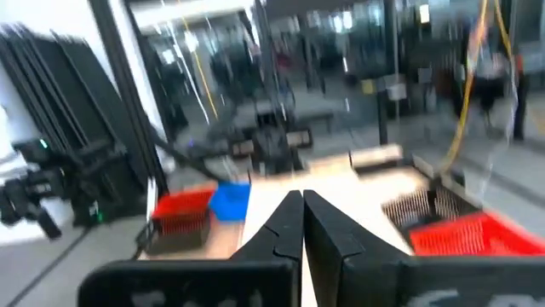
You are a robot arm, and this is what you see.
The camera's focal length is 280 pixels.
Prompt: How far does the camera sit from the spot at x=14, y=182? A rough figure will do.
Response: 64 centimetres.

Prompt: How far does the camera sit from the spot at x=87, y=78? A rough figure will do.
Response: 269 centimetres.

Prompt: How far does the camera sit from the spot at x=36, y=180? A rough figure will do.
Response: 69 centimetres.

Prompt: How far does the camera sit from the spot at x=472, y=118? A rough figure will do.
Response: 323 centimetres.

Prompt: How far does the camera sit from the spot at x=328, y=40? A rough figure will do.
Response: 348 centimetres.

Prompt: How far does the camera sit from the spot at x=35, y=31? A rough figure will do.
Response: 255 centimetres.

